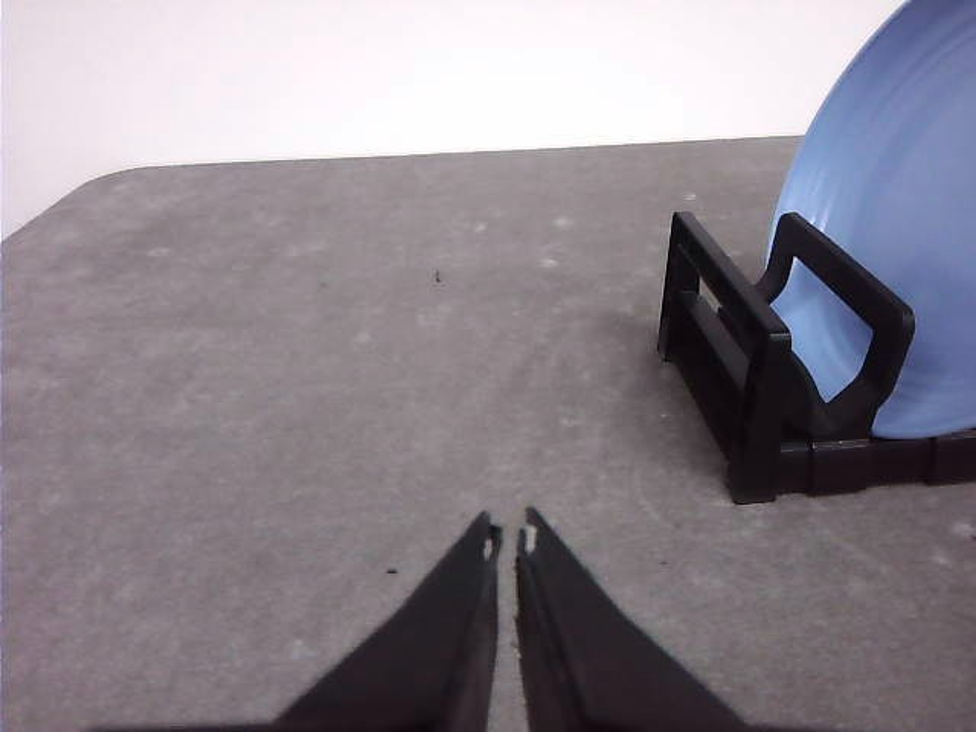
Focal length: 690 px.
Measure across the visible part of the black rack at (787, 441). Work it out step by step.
True span ≈ 12.8 cm
Edges: (799, 216), (827, 493)
Apparent span = √((827 - 799)² + (493 - 216)²) = 278 px
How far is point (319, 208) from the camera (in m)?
0.581
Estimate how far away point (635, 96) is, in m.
0.674
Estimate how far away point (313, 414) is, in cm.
34.3
